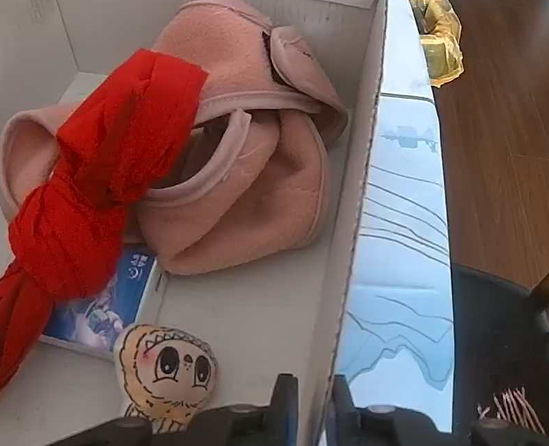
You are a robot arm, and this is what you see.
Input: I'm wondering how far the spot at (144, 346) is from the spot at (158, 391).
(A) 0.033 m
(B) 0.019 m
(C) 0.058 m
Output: B
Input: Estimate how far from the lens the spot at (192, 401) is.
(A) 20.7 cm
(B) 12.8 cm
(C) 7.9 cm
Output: A
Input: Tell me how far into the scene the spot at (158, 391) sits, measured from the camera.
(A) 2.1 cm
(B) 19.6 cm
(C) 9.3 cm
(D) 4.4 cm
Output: B
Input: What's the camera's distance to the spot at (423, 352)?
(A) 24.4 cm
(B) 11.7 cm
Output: A
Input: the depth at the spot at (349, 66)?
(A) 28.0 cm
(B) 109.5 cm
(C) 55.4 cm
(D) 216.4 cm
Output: A
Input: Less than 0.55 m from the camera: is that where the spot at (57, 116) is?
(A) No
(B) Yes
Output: B
